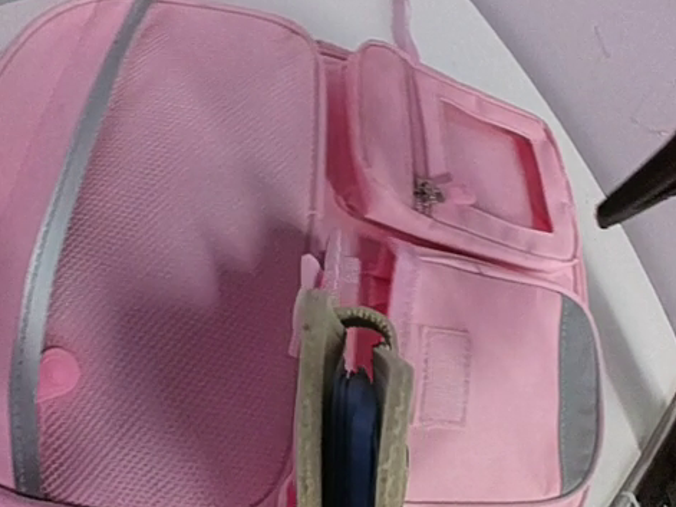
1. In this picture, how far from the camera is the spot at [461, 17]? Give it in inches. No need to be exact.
It's 24 inches away.
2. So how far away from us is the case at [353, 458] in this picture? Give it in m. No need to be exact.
0.06 metres from the camera.
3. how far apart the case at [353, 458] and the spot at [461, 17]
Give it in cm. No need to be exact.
About 66 centimetres apart.
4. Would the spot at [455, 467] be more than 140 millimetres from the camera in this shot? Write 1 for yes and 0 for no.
1
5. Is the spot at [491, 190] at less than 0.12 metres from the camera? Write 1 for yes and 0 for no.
0
